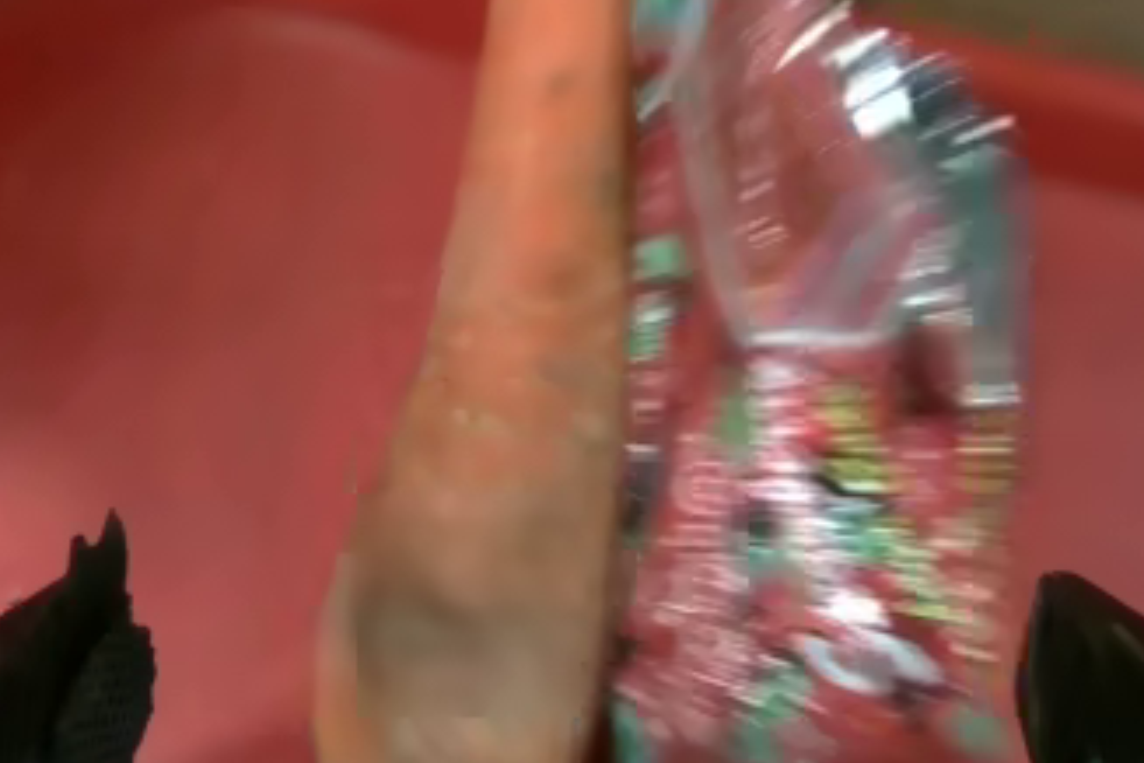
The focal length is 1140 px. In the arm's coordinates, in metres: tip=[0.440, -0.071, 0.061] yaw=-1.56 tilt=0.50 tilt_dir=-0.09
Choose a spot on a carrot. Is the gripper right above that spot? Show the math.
Carrot: pixel (467, 607)
Spot straight below the gripper: (556, 529)
Gap right in the image ≈ -0.010 m
Gap up in the image ≈ -0.009 m
Image right, in the arm's axes = (cos(yaw), sin(yaw)) = (cos(-1.56), sin(-1.56)) = (0.011, -1.000)
Image up, in the arm's axes = (-sin(yaw), cos(yaw)) = (1.000, 0.011)
Move = gap right × image right + gap up × image up = -0.010 × (0.011, -1.000) + (-0.009) × (1.000, 0.011) = (-0.009, 0.010) m
New position = tip + move = (0.440, -0.071) + (-0.009, 0.010) = (0.431, -0.061) m
Distance to move = √((-0.009)² + 0.010²) = 0.013 m
Lined up (within 0.02 m)? 0.013 < 0.02, so yes
